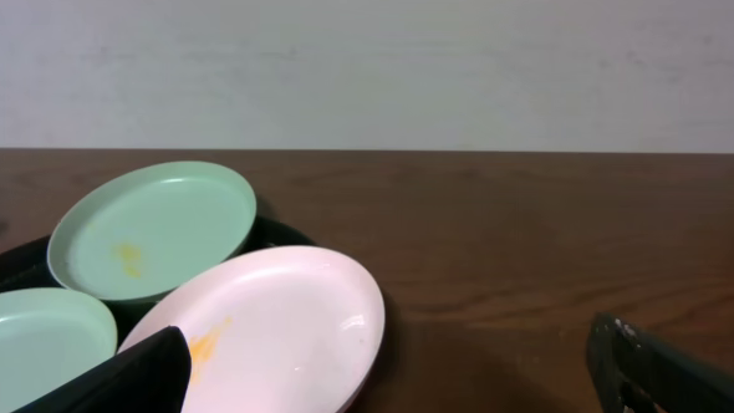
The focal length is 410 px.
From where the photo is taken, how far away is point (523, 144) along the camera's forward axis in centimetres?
58.1

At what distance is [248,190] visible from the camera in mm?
413

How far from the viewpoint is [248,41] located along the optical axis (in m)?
0.531

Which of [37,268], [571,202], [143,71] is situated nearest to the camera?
[37,268]

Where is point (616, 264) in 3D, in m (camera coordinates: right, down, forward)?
(0.236, 0.055, 0.373)

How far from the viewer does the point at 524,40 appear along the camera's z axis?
505 mm

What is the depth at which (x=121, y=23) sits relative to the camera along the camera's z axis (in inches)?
20.84

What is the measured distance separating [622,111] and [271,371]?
0.554 m

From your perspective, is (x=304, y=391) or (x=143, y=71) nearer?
(x=304, y=391)

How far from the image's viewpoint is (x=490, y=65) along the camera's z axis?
0.525 m

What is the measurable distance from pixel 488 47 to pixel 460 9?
60 millimetres

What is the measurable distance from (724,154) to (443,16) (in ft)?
1.500

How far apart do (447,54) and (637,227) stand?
0.998ft

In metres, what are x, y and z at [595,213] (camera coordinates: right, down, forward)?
(0.257, 0.008, 0.446)

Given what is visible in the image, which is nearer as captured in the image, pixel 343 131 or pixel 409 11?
pixel 409 11

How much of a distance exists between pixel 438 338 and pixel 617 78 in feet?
1.454

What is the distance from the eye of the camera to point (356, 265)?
309mm

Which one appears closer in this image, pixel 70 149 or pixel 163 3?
pixel 163 3

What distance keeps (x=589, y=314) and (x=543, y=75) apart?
33.5 centimetres

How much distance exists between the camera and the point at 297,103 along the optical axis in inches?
22.52

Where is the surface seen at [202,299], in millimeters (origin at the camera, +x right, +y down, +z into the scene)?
(-128, 72, 316)

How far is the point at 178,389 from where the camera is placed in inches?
3.65

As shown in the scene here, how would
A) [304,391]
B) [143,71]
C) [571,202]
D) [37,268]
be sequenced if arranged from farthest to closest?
[143,71] > [571,202] > [37,268] > [304,391]
